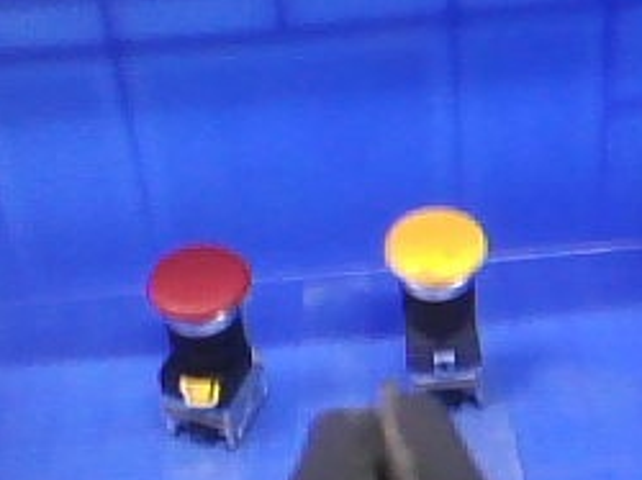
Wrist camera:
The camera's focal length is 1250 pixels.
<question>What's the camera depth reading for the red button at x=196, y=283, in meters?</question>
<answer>0.465 m</answer>
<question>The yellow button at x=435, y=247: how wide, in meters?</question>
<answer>0.037 m</answer>
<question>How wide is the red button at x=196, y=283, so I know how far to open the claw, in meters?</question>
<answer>0.037 m</answer>
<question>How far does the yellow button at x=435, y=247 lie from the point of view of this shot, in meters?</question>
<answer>0.468 m</answer>
